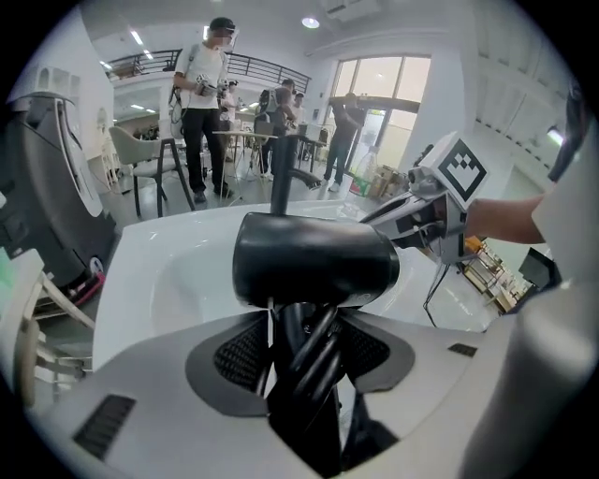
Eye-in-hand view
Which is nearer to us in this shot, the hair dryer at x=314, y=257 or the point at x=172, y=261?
The hair dryer at x=314, y=257 is in front.
